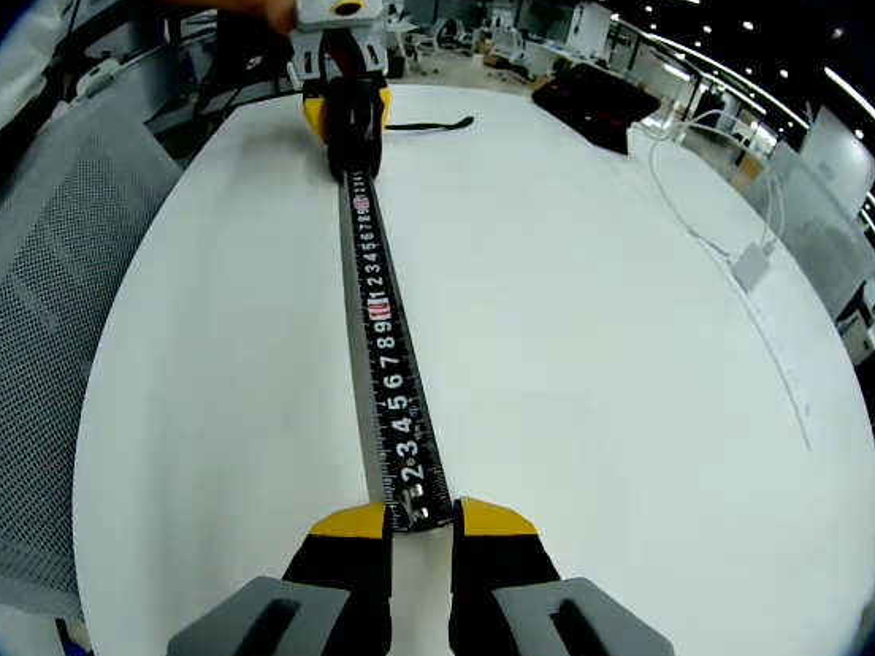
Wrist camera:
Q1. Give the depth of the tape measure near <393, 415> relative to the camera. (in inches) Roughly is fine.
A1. 5

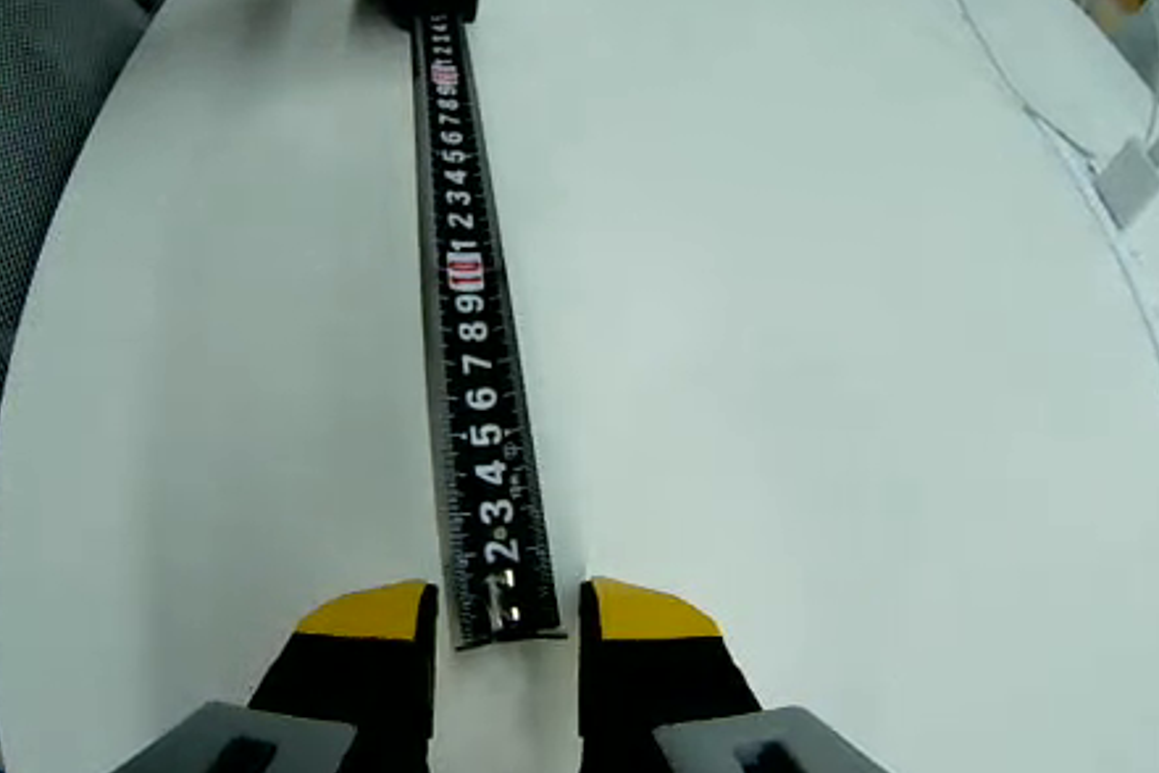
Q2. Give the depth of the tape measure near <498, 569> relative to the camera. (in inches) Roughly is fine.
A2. 5

